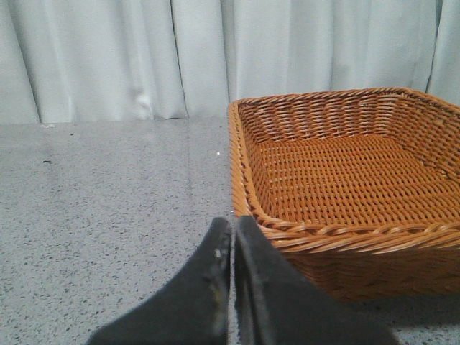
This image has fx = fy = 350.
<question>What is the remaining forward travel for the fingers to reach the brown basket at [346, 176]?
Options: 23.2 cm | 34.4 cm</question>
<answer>23.2 cm</answer>
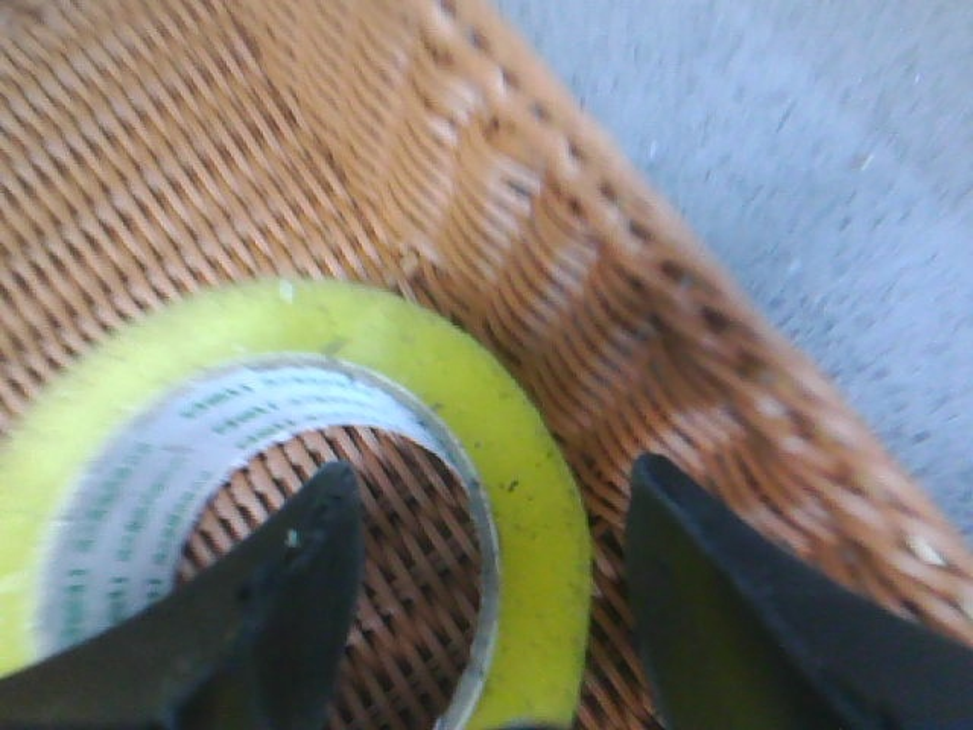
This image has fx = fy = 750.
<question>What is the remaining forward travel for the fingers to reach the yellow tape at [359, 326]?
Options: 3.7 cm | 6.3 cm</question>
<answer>3.7 cm</answer>
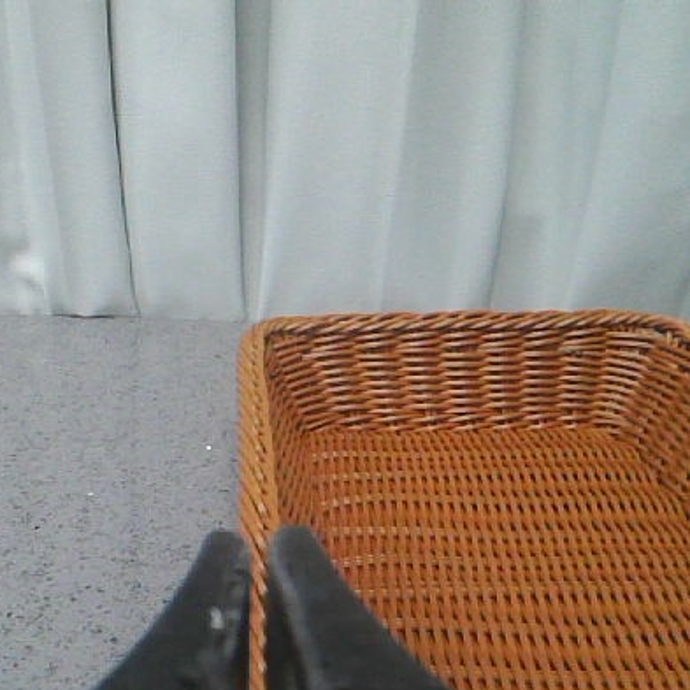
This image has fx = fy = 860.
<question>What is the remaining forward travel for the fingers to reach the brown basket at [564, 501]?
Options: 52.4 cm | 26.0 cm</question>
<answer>26.0 cm</answer>
